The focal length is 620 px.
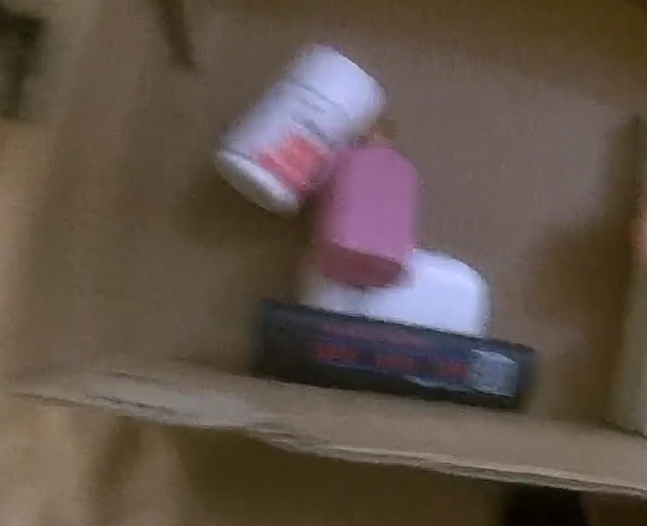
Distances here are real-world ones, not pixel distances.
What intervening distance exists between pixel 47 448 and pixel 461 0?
19.7 cm

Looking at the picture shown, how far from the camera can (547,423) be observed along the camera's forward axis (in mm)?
158

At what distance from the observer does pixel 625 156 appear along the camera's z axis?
0.20 m

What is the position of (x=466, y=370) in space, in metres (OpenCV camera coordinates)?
(0.038, 0.028, 0.159)

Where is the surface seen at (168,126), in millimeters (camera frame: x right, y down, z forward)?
(-48, -44, 187)

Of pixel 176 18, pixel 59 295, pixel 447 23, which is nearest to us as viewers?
pixel 59 295

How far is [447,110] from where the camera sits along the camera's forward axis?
0.20 metres

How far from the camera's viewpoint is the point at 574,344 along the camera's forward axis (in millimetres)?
190

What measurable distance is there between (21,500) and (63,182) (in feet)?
0.33

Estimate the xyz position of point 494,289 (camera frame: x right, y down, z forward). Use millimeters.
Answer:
(53, 7, 190)

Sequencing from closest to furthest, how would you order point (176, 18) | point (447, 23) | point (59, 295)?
point (59, 295)
point (176, 18)
point (447, 23)

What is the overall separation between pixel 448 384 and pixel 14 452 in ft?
0.40

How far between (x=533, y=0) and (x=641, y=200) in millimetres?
84

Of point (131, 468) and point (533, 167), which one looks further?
point (533, 167)

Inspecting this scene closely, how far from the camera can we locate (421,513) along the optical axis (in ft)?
0.53

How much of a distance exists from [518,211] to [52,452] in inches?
6.30

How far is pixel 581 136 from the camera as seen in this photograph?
0.665ft

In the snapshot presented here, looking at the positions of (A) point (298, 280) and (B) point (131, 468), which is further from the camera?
(A) point (298, 280)

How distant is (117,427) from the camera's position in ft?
0.53

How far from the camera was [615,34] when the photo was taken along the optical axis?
211 mm

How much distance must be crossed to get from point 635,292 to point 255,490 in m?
0.14

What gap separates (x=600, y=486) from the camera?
0.09 m

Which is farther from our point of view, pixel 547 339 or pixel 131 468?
pixel 547 339
